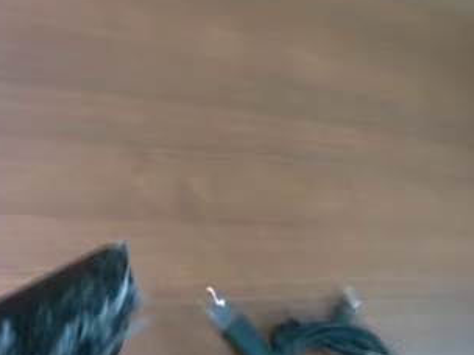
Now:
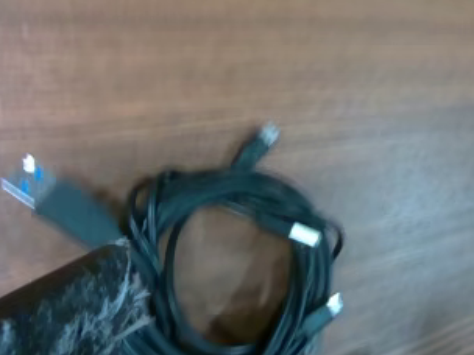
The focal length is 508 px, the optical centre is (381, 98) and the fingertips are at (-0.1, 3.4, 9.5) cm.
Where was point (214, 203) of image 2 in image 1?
[323, 346]
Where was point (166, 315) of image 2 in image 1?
out of view
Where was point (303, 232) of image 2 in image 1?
out of view
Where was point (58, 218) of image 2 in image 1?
[237, 339]
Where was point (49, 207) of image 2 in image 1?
[233, 330]
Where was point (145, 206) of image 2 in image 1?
[282, 343]
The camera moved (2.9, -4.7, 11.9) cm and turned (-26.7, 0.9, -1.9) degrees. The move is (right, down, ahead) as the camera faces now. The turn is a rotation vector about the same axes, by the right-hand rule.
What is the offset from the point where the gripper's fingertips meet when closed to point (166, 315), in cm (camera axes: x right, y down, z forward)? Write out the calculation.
Same point in image 1: out of view, so can't triangulate
Depth ≈ 20.0 cm
Right of the camera ≈ -8.6 cm
Down from the camera ≈ 8.7 cm
From the fingertips = (right, down, depth) − fingertips = (-8.6, 8.7, 20.0) − (-0.1, 3.4, 9.5) = (-8.5, 5.3, 10.5) cm
Between the fingers? no
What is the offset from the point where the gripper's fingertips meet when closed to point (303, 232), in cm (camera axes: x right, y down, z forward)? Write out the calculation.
Same point in image 1: out of view, so can't triangulate
Depth ≈ 23.3 cm
Right of the camera = (x − centre x) × depth / focal length = (303 − 381) × 23.3 / 508 = -3.6 cm
Down from the camera = (y − centre y) × depth / focal length = (232 − 98) × 23.3 / 508 = 6.1 cm
From the fingertips = (right, down, depth) − fingertips = (-3.6, 6.1, 23.3) − (-0.1, 3.4, 9.5) = (-3.5, 2.7, 13.8) cm
Between the fingers? no
